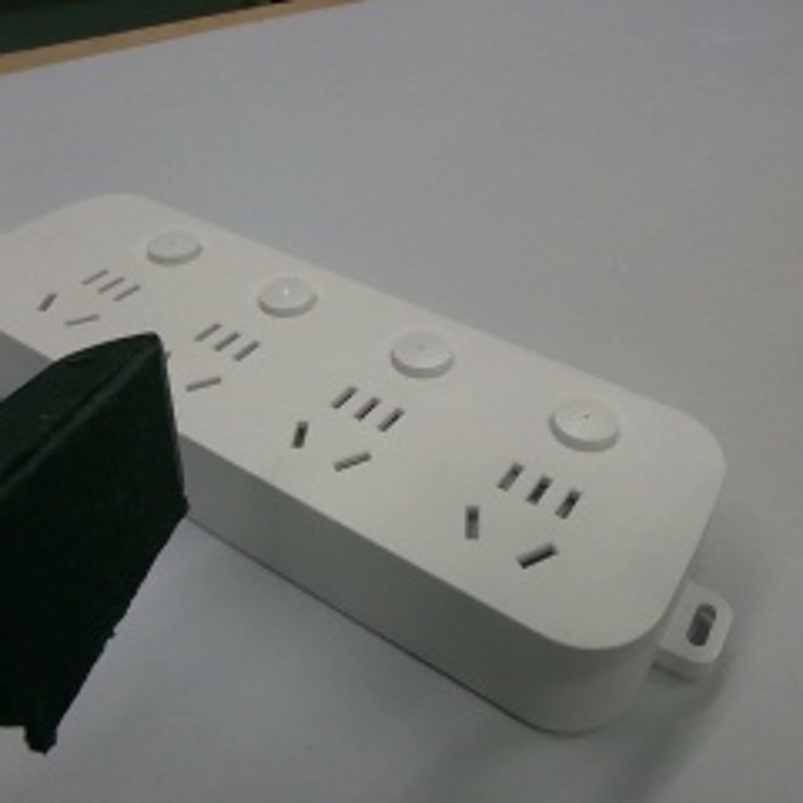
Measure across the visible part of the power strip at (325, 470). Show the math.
Actual size ≈ 7.3 cm
Endpoints: (283, 575), (395, 302)
Size in pixels = √((395 - 283)² + (575 - 302)²) = 295 px
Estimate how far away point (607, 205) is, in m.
0.308
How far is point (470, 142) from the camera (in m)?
0.354
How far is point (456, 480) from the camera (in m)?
0.146
